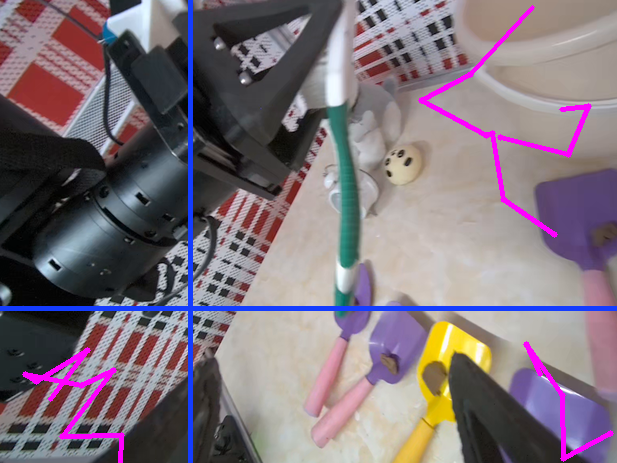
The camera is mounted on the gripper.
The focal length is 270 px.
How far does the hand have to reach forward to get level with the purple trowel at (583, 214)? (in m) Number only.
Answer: 0.196
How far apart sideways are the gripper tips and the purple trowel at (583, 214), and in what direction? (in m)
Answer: right by 0.262
